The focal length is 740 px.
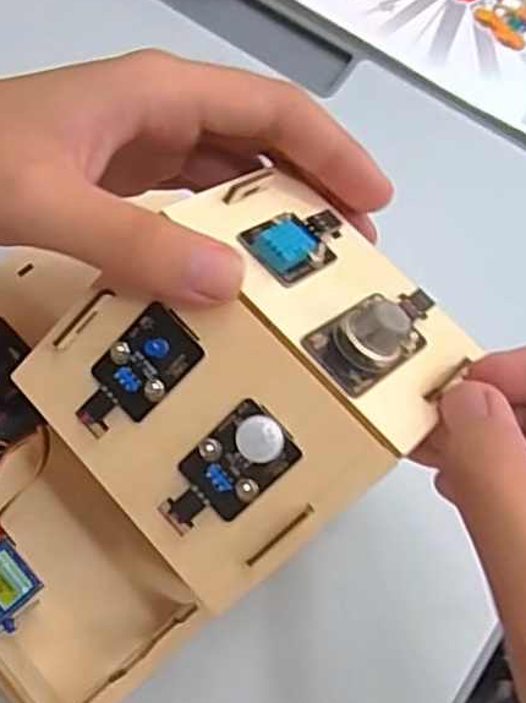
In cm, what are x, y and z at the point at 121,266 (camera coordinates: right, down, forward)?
(-4.2, -2.4, 20.9)

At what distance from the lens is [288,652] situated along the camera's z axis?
0.346 metres

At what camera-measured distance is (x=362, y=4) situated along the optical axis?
480mm

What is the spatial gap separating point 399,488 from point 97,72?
236 millimetres

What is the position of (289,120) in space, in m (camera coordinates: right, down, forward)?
(0.006, -0.073, 0.248)

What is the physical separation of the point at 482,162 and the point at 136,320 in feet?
1.038

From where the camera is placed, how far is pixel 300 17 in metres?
0.476

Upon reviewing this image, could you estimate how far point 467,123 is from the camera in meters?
0.471

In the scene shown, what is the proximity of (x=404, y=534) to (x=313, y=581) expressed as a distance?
0.161ft

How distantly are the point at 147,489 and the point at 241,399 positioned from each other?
0.041 metres

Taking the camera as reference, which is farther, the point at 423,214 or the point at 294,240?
the point at 423,214

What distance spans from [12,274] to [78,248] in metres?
0.131

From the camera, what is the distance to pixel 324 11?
1.555 feet

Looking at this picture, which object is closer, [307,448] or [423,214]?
[307,448]

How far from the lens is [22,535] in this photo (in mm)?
286

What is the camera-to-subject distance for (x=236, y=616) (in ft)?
1.148

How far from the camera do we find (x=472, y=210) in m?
0.485

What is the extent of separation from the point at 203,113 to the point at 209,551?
13.7cm

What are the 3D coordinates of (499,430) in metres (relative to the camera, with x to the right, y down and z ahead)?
(0.061, 0.022, 0.211)

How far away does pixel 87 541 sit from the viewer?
0.293 metres
